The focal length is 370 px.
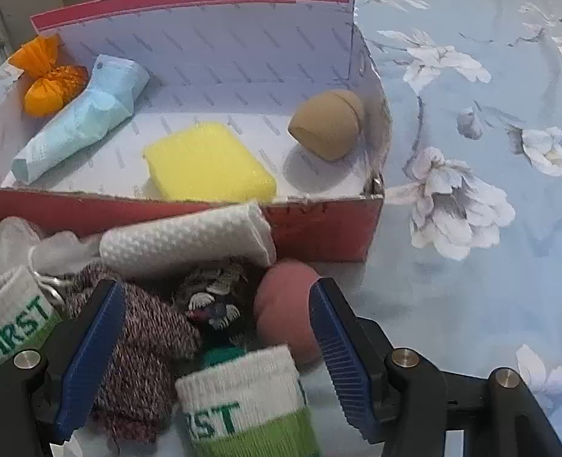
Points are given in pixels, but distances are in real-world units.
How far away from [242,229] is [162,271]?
0.045 metres

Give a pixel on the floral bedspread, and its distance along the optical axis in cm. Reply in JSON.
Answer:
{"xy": [491, 72], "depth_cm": 32.1}

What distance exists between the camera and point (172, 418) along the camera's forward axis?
0.498ft

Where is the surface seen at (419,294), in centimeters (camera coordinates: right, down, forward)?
(7.1, 3.4, 17.8)

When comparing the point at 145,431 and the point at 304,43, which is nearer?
the point at 145,431

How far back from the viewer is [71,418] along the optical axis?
6.3 centimetres

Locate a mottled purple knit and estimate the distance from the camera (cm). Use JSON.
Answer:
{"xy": [146, 340], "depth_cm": 13.8}

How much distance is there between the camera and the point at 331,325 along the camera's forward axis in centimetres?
10.1

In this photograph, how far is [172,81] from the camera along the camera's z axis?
0.969 feet

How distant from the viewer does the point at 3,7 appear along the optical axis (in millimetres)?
1002

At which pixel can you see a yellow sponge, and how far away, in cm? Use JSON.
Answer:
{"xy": [210, 169], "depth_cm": 20.7}

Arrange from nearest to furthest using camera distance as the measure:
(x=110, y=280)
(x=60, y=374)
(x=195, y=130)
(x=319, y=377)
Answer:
1. (x=60, y=374)
2. (x=110, y=280)
3. (x=319, y=377)
4. (x=195, y=130)

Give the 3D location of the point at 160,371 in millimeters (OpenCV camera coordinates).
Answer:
(-47, 60, 139)

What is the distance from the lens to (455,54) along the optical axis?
0.329 meters

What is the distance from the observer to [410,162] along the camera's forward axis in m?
0.233

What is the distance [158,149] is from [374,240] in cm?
13.8

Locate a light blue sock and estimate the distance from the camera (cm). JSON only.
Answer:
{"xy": [86, 118], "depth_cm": 23.6}

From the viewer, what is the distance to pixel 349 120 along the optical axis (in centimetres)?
21.1

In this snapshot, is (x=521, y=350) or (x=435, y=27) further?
(x=435, y=27)

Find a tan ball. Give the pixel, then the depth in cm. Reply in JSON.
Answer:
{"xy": [328, 124], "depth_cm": 20.8}

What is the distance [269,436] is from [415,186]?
167mm

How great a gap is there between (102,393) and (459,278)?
17.6 cm

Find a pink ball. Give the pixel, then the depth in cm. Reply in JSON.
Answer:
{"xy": [288, 313], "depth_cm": 15.3}
